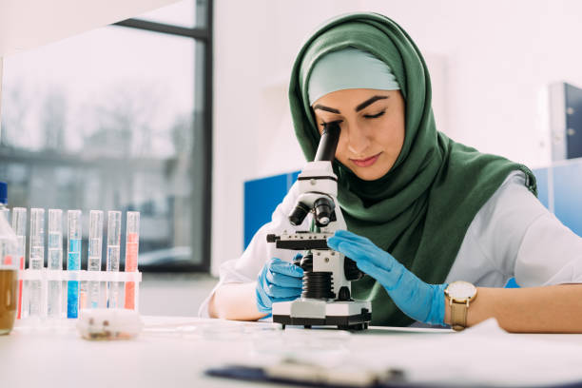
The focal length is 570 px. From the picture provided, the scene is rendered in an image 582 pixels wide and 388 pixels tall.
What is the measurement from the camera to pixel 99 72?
4.02 metres

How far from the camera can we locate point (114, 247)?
1.22 m

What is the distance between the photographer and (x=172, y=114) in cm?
426

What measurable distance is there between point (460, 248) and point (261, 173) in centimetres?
252

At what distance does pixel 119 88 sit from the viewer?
13.4 feet

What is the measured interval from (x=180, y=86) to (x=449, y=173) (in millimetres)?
3114

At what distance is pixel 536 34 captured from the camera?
298cm

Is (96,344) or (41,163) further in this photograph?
(41,163)

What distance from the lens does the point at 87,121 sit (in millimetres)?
4020

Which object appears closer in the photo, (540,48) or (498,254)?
(498,254)

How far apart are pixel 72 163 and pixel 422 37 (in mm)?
2507

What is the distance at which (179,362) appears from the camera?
659 millimetres

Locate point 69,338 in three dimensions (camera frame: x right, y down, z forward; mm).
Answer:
(-344, 224, 894)

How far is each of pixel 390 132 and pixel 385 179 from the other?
16cm

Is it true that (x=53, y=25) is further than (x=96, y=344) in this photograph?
Yes

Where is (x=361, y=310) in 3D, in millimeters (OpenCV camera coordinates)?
(133, 219, 1077)

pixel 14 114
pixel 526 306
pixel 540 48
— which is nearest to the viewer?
pixel 526 306

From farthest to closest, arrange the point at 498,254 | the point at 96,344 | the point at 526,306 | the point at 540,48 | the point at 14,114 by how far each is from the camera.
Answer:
1. the point at 14,114
2. the point at 540,48
3. the point at 498,254
4. the point at 526,306
5. the point at 96,344

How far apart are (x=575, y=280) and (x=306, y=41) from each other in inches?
34.9

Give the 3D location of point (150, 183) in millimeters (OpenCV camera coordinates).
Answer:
(-1024, -80, 4191)

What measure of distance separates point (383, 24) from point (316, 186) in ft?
2.11

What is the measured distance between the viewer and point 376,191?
1605 millimetres

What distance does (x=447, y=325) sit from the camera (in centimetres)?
130
